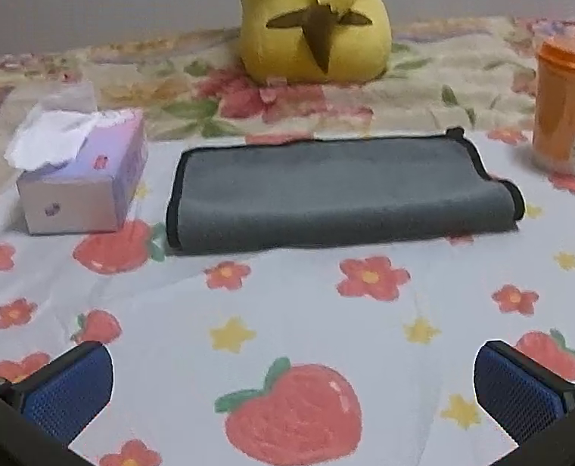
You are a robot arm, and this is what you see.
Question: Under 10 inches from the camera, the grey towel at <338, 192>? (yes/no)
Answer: No

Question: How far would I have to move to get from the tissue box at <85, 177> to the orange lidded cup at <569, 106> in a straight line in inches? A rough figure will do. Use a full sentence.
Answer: The distance of the tissue box at <85, 177> from the orange lidded cup at <569, 106> is about 19 inches.

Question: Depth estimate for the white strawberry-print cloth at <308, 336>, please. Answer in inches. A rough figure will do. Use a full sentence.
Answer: By my estimate, the white strawberry-print cloth at <308, 336> is 15 inches from the camera.

